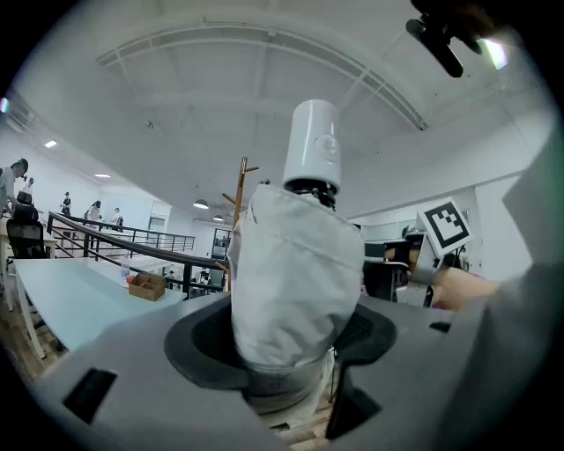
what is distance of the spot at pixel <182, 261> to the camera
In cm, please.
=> 93.9 cm
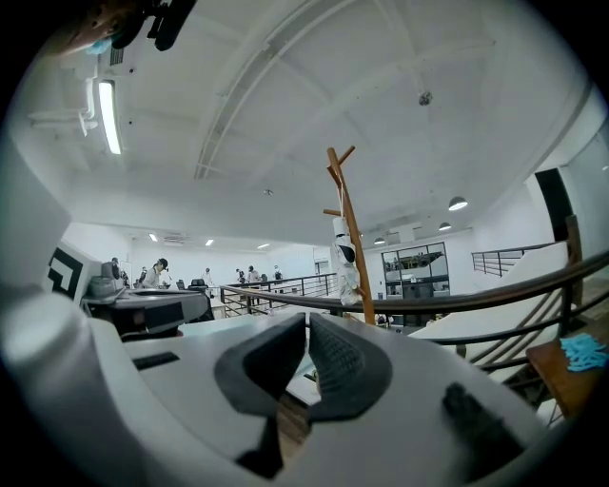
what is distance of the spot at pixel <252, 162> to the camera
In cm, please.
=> 285.1 cm
